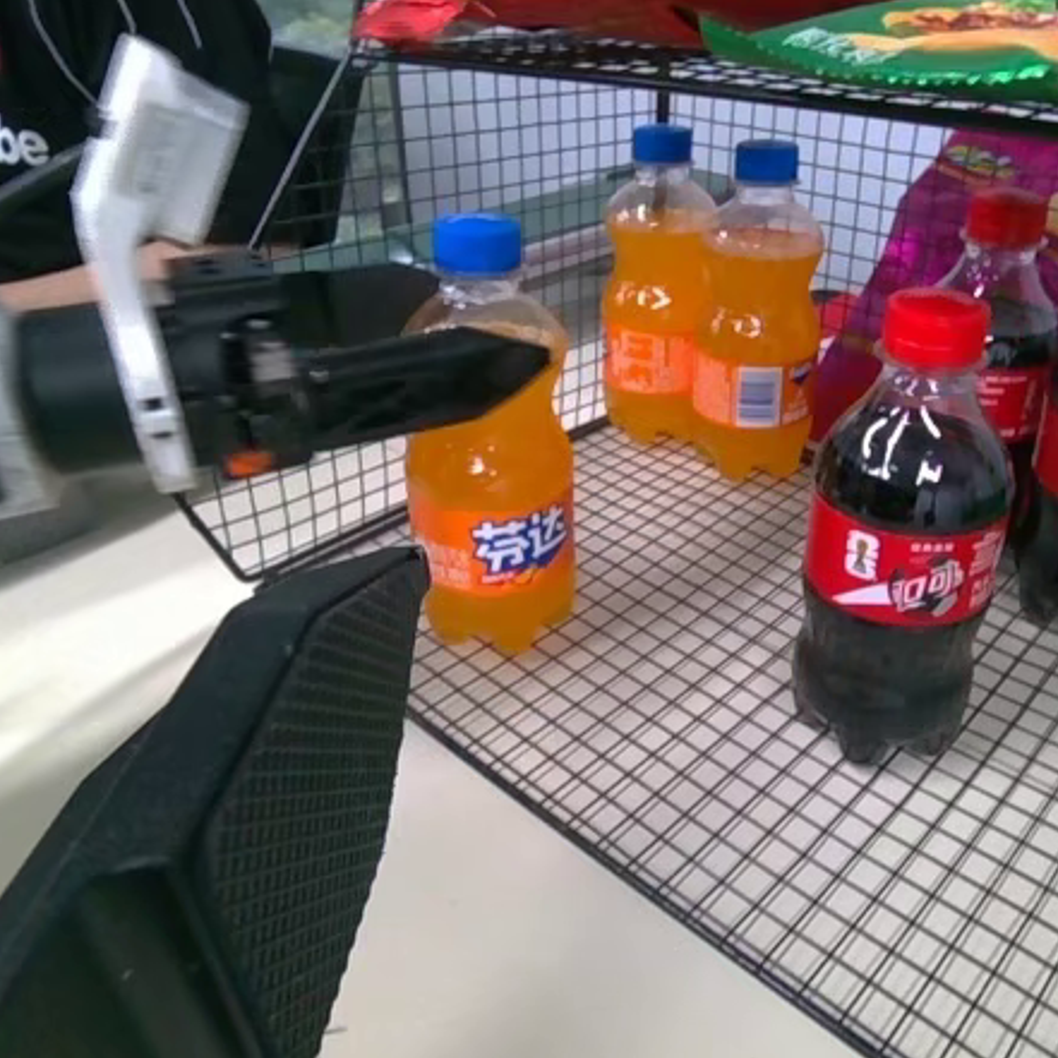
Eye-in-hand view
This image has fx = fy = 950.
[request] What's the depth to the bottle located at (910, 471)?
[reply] 27.4 cm or so.
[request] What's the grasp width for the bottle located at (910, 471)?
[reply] I'd estimate 5.7 cm.
